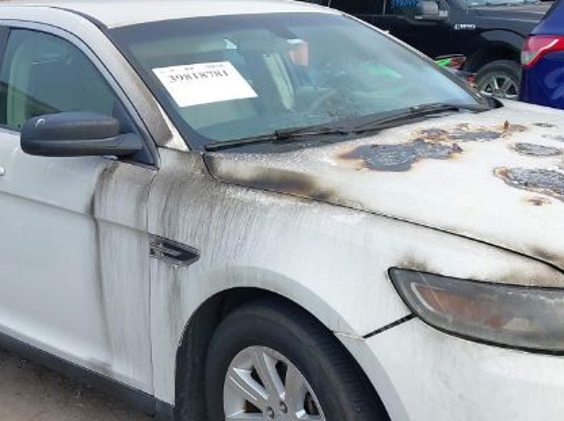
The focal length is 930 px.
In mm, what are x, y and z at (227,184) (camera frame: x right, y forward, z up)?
(-166, 2856, 77)

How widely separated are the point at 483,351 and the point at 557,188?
0.67 metres

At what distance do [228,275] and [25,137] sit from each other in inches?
34.0

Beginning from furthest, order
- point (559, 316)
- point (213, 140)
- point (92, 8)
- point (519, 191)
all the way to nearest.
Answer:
point (92, 8)
point (213, 140)
point (519, 191)
point (559, 316)

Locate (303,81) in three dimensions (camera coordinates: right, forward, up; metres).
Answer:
(0.08, 3.57, 0.49)

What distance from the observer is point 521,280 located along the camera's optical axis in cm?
226

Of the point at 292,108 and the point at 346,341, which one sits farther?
the point at 292,108

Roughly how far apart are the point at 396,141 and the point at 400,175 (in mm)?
424

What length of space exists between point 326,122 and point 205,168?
586 millimetres

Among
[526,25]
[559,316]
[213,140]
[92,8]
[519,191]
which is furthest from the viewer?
[526,25]

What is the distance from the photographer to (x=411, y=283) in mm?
2339

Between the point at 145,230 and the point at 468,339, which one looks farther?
the point at 145,230

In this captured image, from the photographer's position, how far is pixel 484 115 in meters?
3.66

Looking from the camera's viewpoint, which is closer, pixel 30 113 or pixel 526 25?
pixel 30 113

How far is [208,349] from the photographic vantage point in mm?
2951

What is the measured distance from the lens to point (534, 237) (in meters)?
2.35

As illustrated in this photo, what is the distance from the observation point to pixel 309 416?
262cm

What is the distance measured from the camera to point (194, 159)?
2986mm

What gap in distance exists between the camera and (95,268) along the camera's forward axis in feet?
10.7

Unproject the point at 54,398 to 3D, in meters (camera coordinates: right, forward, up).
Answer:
(-0.99, 4.06, -0.82)

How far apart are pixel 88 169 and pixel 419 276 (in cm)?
140

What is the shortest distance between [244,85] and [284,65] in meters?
0.27

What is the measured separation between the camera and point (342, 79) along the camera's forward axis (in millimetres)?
3677
